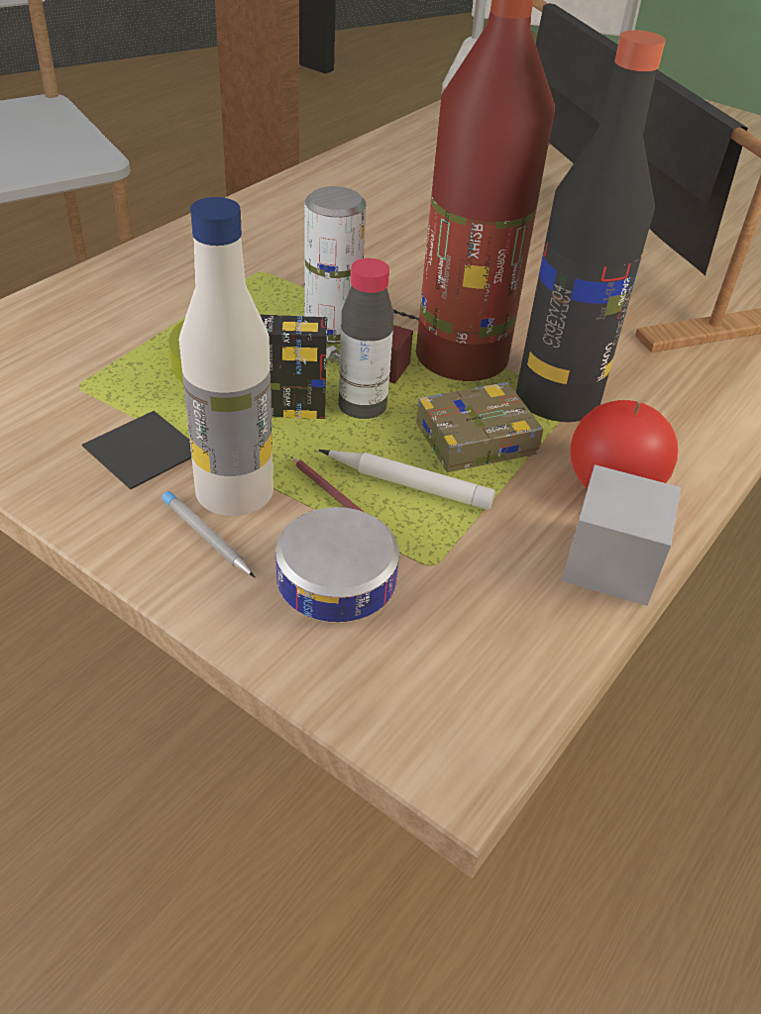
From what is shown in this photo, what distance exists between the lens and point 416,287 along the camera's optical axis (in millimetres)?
958

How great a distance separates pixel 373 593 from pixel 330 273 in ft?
1.094

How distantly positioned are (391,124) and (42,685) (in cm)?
99.1

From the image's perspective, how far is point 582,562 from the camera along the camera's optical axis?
0.651 meters

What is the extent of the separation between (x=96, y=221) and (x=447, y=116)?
209.5 centimetres

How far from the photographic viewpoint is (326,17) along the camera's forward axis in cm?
335.9

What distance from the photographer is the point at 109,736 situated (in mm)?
1396

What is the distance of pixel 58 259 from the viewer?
2.397 meters

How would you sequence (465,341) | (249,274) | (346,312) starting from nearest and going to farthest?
(346,312) < (465,341) < (249,274)

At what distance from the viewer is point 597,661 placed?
0.619m

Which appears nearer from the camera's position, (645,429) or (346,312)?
(645,429)

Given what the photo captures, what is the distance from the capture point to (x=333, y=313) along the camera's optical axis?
33.24 inches

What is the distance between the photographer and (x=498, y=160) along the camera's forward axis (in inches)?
27.58

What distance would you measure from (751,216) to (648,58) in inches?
10.47

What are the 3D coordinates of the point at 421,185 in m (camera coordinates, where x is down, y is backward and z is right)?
(-0.394, -1.134, 0.050)

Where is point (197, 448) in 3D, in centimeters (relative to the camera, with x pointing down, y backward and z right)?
(-4.2, -66.3, -13.1)

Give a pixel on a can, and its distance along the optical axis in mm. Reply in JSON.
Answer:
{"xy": [331, 252], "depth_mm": 802}
